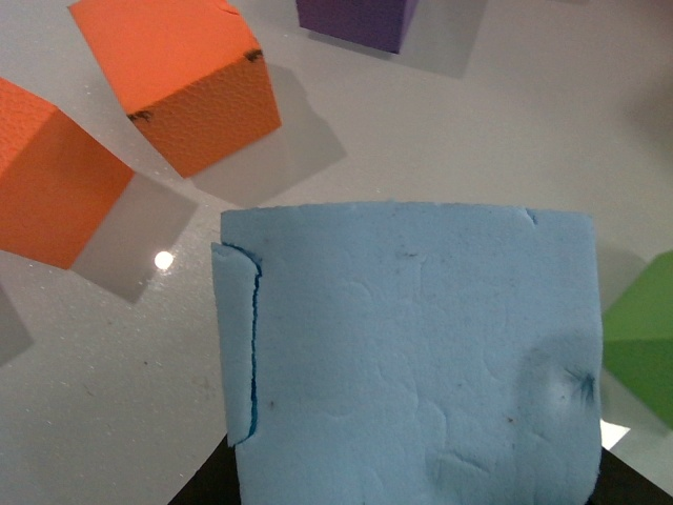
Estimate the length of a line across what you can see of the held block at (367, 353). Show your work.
Actual size ≈ 5.8 cm
Edges: (221, 353), (602, 353)
Apparent size = 602 - 221 = 381 px
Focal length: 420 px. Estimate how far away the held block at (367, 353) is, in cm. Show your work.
Depth = focal length × actual size / apparent size = 420 × 5.8 / 381 = 6.4 cm
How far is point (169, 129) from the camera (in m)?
0.177
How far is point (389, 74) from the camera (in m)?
0.235
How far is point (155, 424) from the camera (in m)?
0.194
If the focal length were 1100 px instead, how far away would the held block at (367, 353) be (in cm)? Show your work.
Depth = focal length × actual size / apparent size = 1100 × 5.8 / 381 = 16.7 cm
